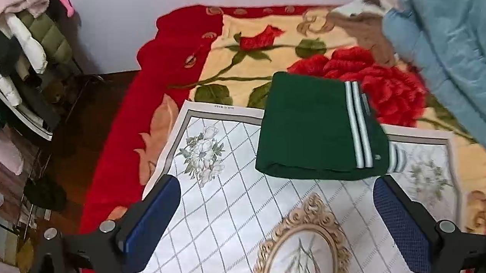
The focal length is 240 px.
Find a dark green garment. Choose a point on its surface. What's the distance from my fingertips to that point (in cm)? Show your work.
Where the fingertips would meet: at (276, 167), depth ≈ 13.1 cm
Dark green garment: at (308, 140), depth ≈ 51.0 cm
Forward = object depth - fingertip depth = 51.0 - 13.1 = 37.9 cm
Right of the fingertips ≈ 7.0 cm
Down from the fingertips ≈ 4.0 cm
Distance = √(forward² + right² + down²) = √(37.9² + 7.0² + 4.0²) = 38.7 cm
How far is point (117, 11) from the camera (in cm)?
101.9
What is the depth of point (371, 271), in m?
0.37
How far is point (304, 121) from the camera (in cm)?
53.9
